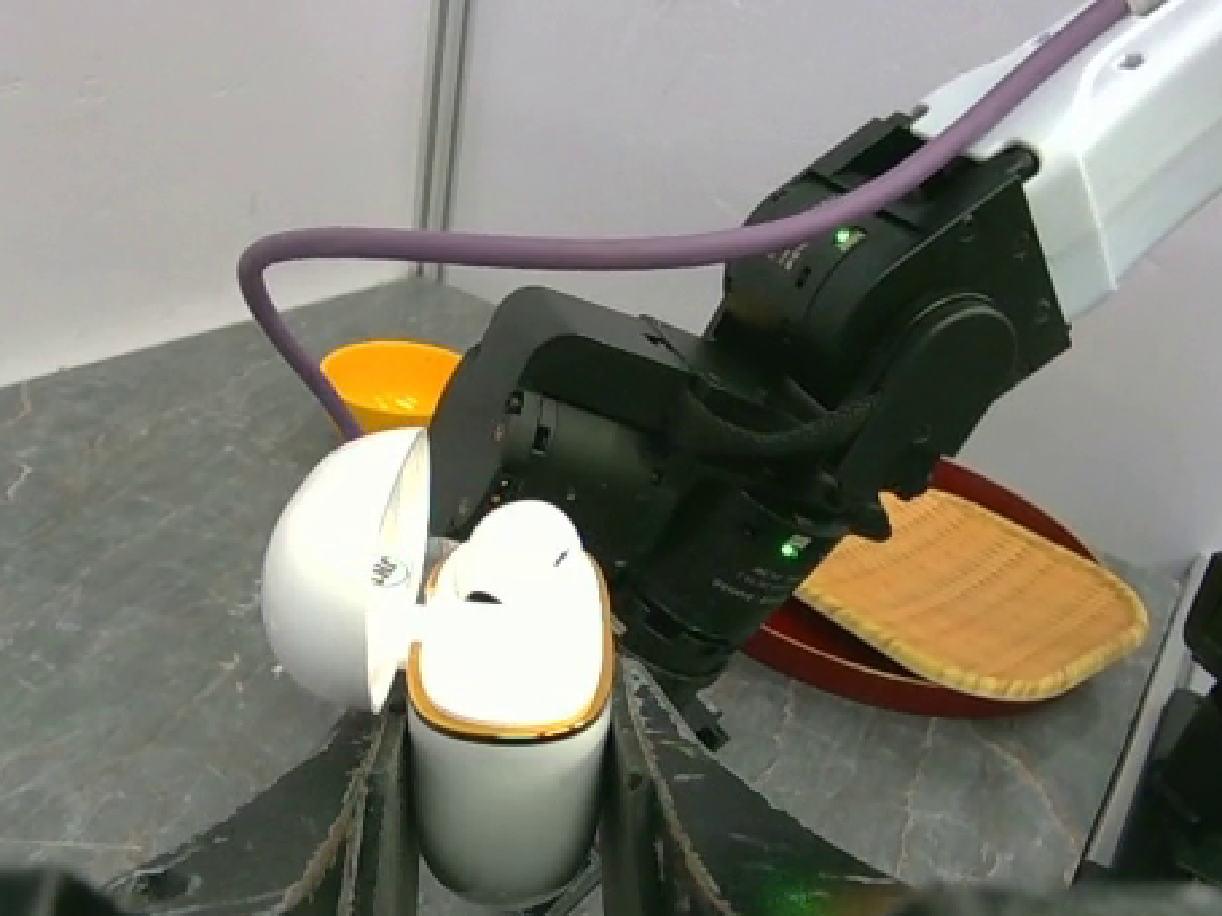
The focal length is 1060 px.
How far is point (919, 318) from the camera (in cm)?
26.0
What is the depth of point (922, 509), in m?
0.699
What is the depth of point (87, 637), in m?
0.515
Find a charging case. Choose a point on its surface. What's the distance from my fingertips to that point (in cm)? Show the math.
Where the fingertips would meet: pixel (516, 684), depth ≈ 14.9 cm
Charging case: pixel (498, 635), depth ≈ 11.5 cm
Forward = object depth - fingertip depth = 11.5 - 14.9 = -3.4 cm
Right of the fingertips ≈ -0.2 cm
Down from the fingertips ≈ -1.0 cm
Distance = √(forward² + right² + down²) = √((-3.4)² + (-0.2)² + (-1.0)²) = 3.5 cm
